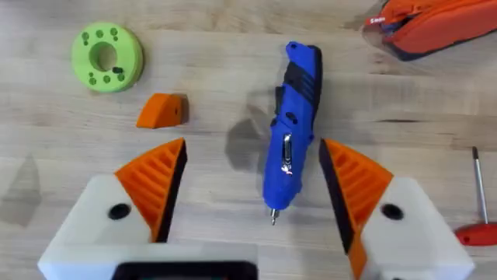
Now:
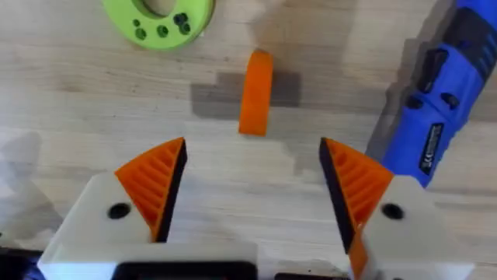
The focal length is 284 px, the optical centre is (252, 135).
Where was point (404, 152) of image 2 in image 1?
[271, 159]
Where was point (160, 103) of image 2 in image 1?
[103, 134]
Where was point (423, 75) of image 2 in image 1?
[276, 104]
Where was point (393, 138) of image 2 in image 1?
[268, 153]
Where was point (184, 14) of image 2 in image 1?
[121, 68]
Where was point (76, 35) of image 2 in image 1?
[53, 86]
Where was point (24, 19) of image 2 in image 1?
[21, 77]
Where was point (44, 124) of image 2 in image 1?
[15, 152]
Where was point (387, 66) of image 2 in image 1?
[259, 103]
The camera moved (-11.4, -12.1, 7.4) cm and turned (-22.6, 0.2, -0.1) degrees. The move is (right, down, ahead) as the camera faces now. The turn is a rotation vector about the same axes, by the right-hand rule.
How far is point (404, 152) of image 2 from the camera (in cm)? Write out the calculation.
Match in image 1: (271, 159)
Lens distortion: small
Without the rotation = (271, 159) rotated by (22.6, -0.2, 0.1) degrees = (271, 44)
Shift in x = 271 − 404 = -133 px
Pixels from centre = 271 − 252 = 19 px
Depth = (focal length × move right − pixels from centre × move ahead) / shift = (284 × (-11.4) − 19 × 7.4) / (-133) = (-3237.6 − 140.6) / (-133) = -3378.2 / (-133) = 25.4 cm
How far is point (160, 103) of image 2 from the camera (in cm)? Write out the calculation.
Match in image 1: (103, 134)
Lens distortion: small
Without the rotation = (103, 134) rotated by (22.6, -0.2, 0.1) degrees = (89, 15)
Shift in y = 15 − 103 = -88 px
Pixels from centre = 15 − 135 = -120 px
Depth = (focal length × move down − pixels from centre × move ahead) / shift = (284 × (-12.1) − (-120) × 7.4) / (-88) = (-3436.4 − (-888)) / (-88) = -2548.4 / (-88) = 29.0 cm
